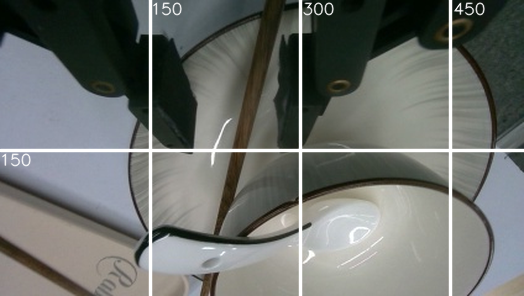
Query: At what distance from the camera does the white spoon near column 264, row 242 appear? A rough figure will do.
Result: Maybe 9 cm.
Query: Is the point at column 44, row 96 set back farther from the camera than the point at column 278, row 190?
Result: Yep.
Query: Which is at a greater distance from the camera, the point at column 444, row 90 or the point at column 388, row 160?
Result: The point at column 444, row 90 is more distant.
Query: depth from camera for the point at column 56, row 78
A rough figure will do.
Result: Looks like 13 cm.
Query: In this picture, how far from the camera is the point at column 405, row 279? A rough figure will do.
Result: Around 14 cm.
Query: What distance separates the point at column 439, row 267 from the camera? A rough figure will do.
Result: Depth: 13 cm.
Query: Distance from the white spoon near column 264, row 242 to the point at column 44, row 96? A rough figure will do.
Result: approx 14 cm
